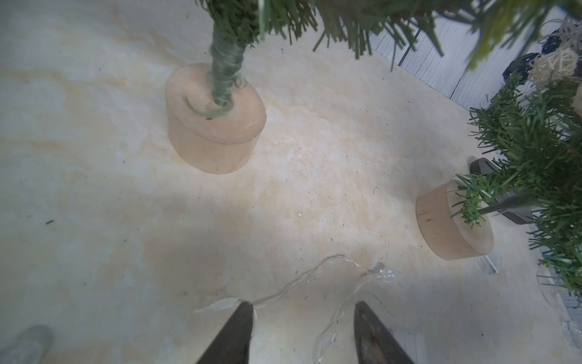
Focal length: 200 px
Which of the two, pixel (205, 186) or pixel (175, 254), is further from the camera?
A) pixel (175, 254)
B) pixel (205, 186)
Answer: B)
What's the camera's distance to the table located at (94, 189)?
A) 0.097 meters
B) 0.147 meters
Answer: B)
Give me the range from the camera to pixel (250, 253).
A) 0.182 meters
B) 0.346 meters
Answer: A)
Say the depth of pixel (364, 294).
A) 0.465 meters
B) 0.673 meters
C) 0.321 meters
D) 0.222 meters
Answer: D)
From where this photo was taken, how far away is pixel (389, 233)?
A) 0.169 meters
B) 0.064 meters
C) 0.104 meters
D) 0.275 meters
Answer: D)
